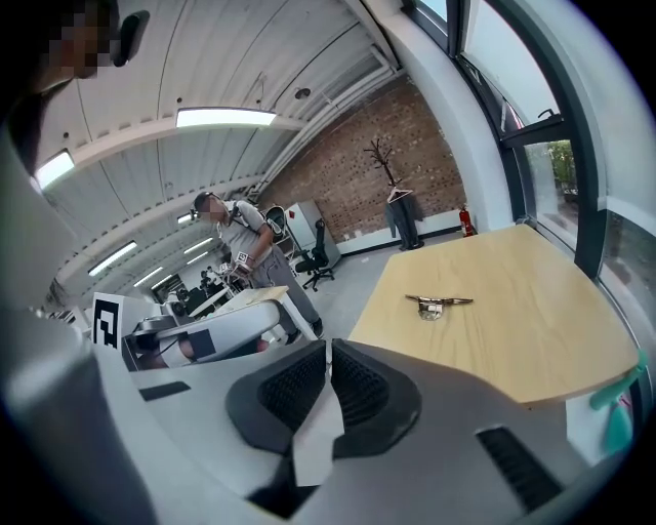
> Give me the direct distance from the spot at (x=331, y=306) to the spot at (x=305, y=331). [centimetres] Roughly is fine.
106 centimetres.
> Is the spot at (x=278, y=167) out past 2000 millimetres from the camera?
Yep.
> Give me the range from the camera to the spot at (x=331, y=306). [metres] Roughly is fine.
2.09 metres.
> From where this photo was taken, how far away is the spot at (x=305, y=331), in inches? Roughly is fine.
41 inches.
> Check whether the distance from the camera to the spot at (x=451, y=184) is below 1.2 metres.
Nope.
